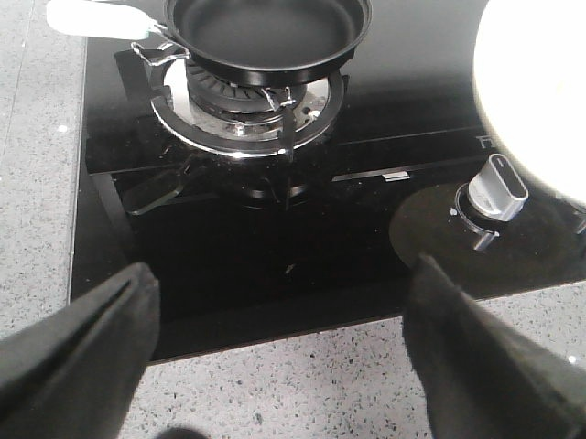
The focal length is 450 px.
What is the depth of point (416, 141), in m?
0.40
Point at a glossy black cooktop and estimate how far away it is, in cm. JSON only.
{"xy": [251, 272], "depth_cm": 31.4}
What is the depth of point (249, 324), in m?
0.29
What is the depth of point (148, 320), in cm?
10.0
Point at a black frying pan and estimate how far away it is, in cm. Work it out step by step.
Position in the image: (263, 43)
Edges: (181, 43), (358, 43)
Span in the image = 358 - 181 = 177 px
Physical span ≈ 12.9 cm
Depth = focal length * physical span / span in the image = 450 * 12.9 / 177 = 32.8 cm
